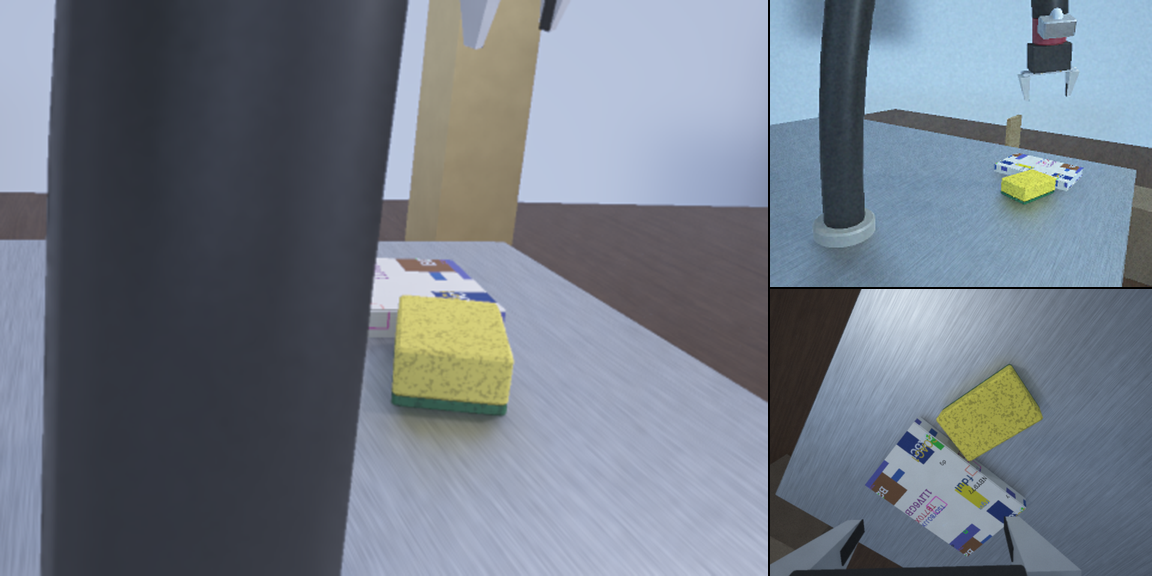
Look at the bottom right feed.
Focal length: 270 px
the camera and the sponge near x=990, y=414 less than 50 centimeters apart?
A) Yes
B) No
A
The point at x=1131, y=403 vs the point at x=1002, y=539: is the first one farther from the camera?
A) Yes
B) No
B
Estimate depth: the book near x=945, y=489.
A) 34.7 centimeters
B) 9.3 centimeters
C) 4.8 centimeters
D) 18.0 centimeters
A
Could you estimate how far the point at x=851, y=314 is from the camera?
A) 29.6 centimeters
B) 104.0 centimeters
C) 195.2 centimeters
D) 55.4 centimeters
A
